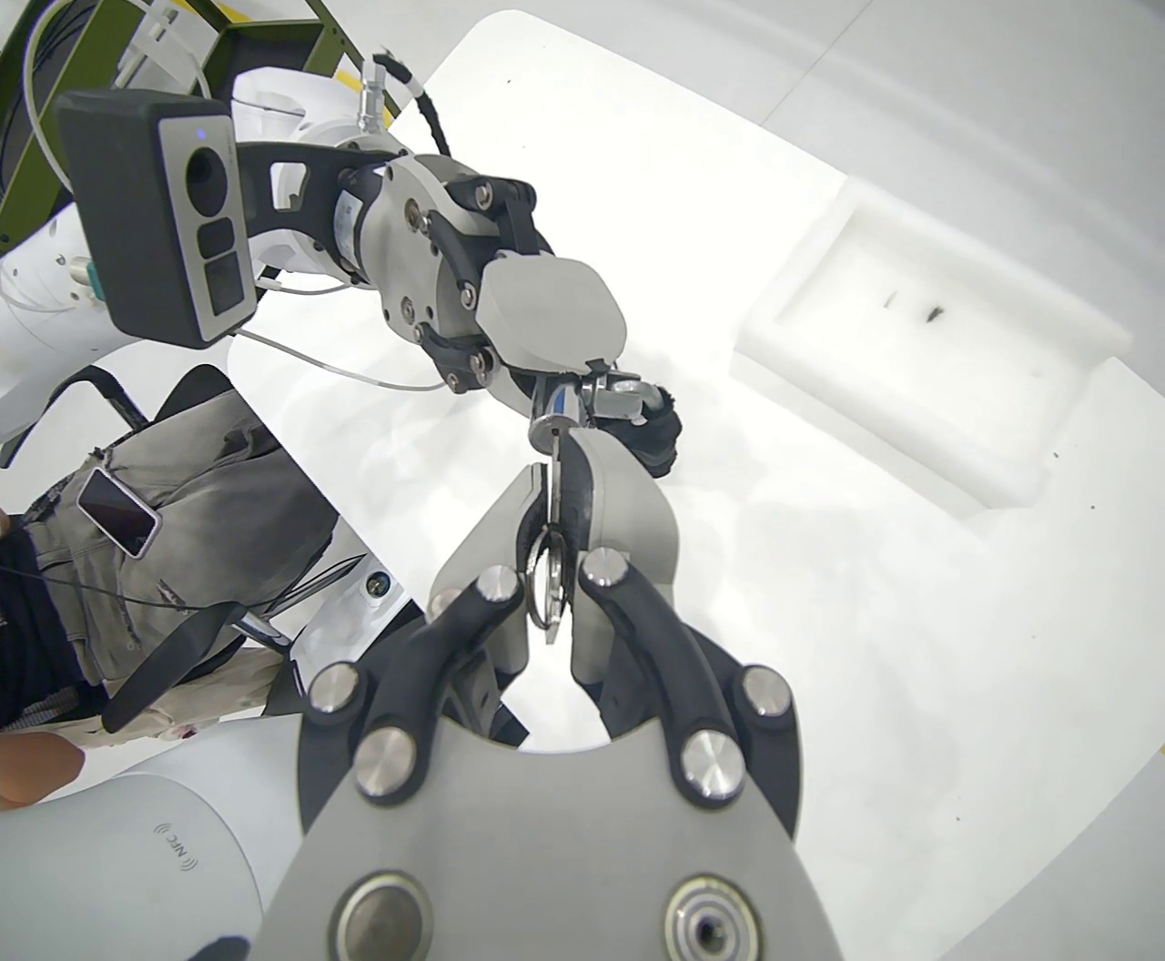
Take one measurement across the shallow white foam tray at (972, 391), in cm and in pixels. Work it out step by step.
Actual size ≈ 17.2 cm
Edges: (881, 440), (983, 245)
Size in the image = √((983 - 881)² + (440 - 245)²) = 220 px
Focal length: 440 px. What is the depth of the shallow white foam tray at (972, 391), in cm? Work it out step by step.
Distance from the camera = focal length × actual size / size in the image = 440 × 17.2 / 220 = 34.4 cm
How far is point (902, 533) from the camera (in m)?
0.361
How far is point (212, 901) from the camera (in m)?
0.253
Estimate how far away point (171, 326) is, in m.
0.134
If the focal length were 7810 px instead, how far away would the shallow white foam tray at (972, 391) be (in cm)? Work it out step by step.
Distance from the camera = focal length × actual size / size in the image = 7810 × 17.2 / 220 = 610.6 cm
